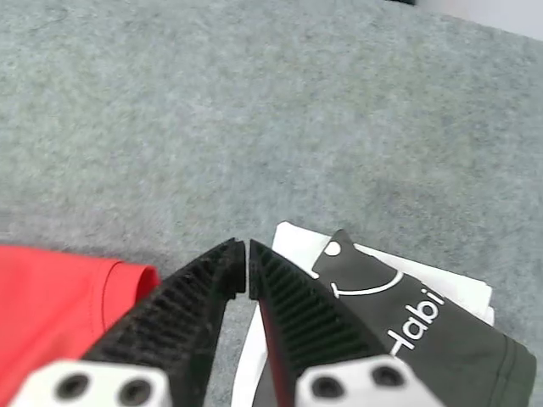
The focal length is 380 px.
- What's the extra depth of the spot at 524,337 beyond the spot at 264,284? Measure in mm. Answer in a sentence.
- From the camera, the spot at 524,337 is more distant than the spot at 264,284 by 197 mm.
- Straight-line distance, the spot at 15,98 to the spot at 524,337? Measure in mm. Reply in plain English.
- Straight-line distance, the spot at 15,98 to the spot at 524,337: 428 mm.
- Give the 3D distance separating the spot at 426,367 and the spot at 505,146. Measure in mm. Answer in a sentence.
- A straight line from the spot at 426,367 to the spot at 505,146 would be 198 mm long.
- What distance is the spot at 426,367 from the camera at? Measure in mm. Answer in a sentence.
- From where the picture was taken, the spot at 426,367 is about 262 mm away.
